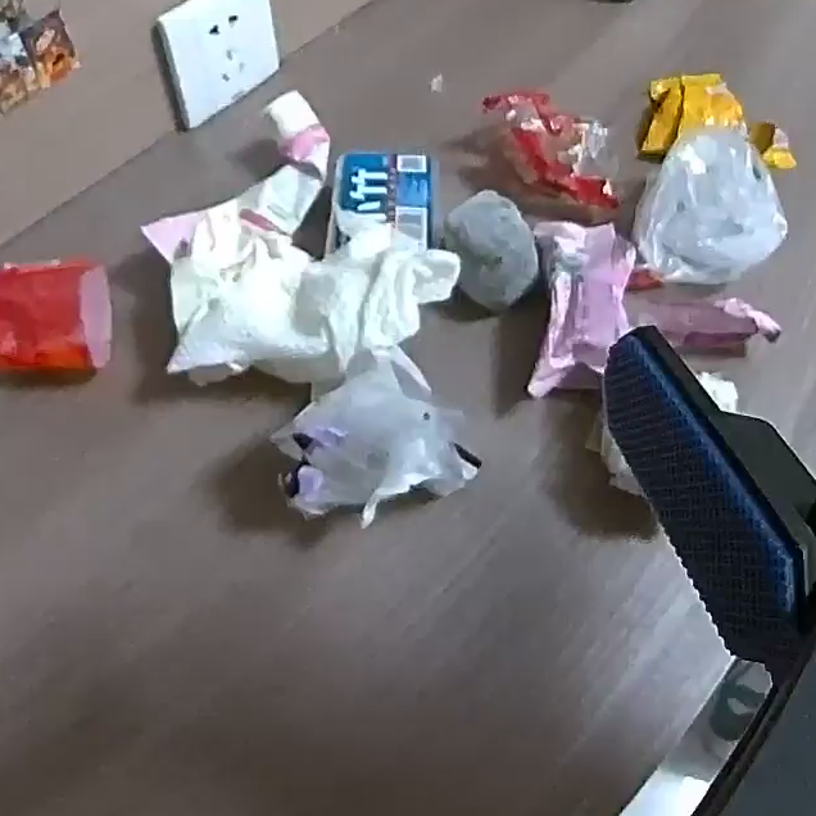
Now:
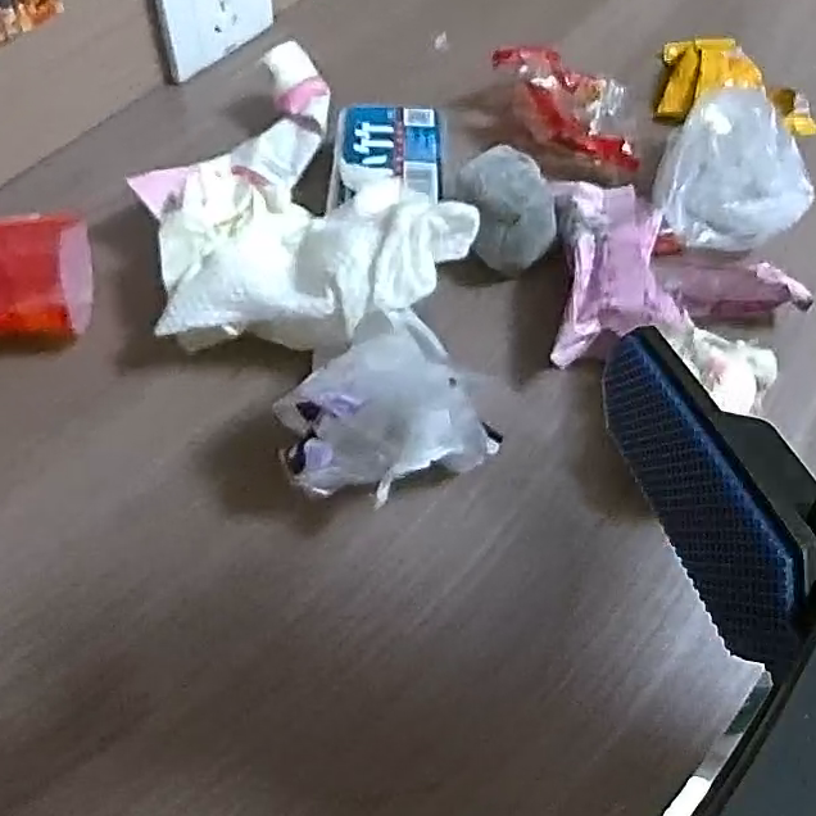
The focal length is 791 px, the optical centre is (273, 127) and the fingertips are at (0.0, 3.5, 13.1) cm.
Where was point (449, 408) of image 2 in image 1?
[424, 439]
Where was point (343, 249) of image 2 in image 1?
[334, 294]
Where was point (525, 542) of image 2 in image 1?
[502, 558]
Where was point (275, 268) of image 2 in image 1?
[275, 311]
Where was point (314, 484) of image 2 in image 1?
[309, 506]
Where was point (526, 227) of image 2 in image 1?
[507, 269]
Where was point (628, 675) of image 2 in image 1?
[593, 683]
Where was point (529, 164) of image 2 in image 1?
[510, 210]
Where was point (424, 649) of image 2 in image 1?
[406, 657]
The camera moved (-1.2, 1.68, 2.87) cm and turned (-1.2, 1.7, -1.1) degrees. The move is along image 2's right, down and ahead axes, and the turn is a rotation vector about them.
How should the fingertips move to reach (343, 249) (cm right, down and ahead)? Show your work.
Same point in image 1: (334, 294)
Lens distortion: small
With the camera's turn undone = (334, 294) rotated by (1.2, -1.7, 1.1) degrees = (307, 277)
Parallax in x = 307 - 343 = -36 px
Pixels from centre = 307 - 273 = 34 px
Depth = (focal length · move right - pixels from centre · move ahead) / parallax = (791 · (-1.2) - 34 · 2.87) / (-36) = (-949.2 - 97.58) / (-36) = -1046.78 / (-36) = 29.1 cm
Right of the camera = (x - centre x) · depth / focal length = (343 - 273) · 29.1 / 791 = 2.6 cm
Down from the camera = (y - centre y) · depth / focal length = (249 - 127) · 29.1 / 791 = 4.5 cm
From the fingertips = (right, down, depth) - fingertips = (2.6, 4.5, 29.1) - (0.0, 3.5, 13.1) = (2.6, 1.0, 16.0) cm
If I closed now, would that point be between the fingertips? no
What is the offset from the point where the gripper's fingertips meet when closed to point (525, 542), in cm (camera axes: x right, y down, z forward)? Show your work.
Same point in image 1: (502, 558)
Lens distortion: noticeable, but triangulation still works here
With the camera's turn undone = (502, 558) rotated by (1.2, -1.7, 1.1) degrees = (466, 537)
Parallax in x = 466 - 525 = -59 px
Pixels from centre = 466 - 273 = 193 px
Depth = (focal length · move right - pixels from centre · move ahead) / parallax = (791 · (-1.2) - 193 · 2.87) / (-59) = (-949.2 - 553.91) / (-59) = -1503.11 / (-59) = 25.5 cm
Right of the camera ≈ 9.3 cm
Down from the camera ≈ 15.5 cm
From the fingertips = (right, down, depth) - fingertips = (9.3, 15.5, 25.5) - (0.0, 3.5, 13.1) = (9.3, 12.0, 12.4) cm
If I closed now, would that point be between the fingertips? no
